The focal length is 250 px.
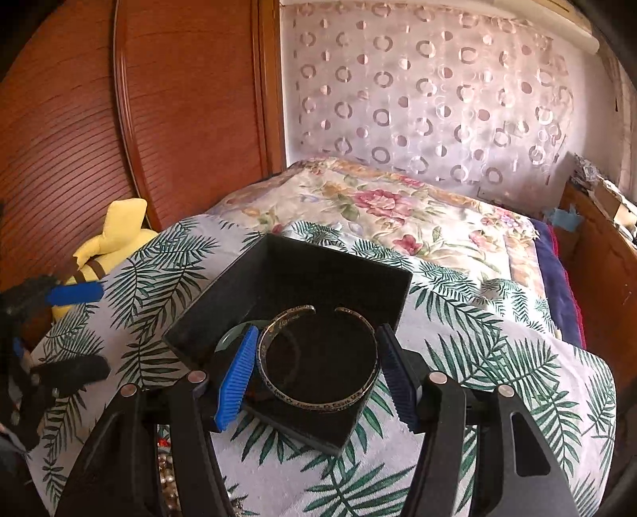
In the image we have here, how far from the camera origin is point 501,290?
0.532 metres

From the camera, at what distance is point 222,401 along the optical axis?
68 mm

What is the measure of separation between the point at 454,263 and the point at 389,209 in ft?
1.206

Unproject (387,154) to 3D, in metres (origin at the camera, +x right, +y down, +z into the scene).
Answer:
(0.566, -0.913, 1.769)

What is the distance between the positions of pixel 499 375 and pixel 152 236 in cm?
73.9

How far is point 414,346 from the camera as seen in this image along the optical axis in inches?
7.26

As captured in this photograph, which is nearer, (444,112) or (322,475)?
(322,475)

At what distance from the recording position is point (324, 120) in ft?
5.974

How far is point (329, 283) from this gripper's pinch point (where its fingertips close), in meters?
0.075

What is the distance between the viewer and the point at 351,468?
0.381 feet

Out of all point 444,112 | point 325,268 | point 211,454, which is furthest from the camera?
point 444,112

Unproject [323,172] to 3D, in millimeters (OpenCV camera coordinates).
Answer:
(28, -487, 1182)

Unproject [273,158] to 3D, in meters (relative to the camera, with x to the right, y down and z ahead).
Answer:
(-0.251, -0.632, 1.293)

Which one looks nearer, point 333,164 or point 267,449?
point 267,449

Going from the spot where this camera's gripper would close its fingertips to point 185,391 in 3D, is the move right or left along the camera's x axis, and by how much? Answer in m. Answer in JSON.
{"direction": "left", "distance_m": 0.045}

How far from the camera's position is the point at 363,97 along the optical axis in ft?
5.091

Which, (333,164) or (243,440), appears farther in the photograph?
(333,164)

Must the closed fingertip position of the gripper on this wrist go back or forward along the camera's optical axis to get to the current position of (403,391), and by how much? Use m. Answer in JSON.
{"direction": "back", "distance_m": 0.054}

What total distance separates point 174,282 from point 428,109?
6.260 ft

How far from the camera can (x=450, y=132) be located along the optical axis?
1413 mm

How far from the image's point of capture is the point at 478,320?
19.5 cm

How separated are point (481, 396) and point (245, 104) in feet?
4.198

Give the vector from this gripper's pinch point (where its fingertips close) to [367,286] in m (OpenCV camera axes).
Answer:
(0.036, -0.023, 0.053)

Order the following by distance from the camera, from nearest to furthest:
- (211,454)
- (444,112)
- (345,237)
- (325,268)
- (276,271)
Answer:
(211,454), (325,268), (276,271), (345,237), (444,112)

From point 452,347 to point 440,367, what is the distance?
0.079ft

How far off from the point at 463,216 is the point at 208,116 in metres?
1.176

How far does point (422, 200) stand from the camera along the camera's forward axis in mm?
1032
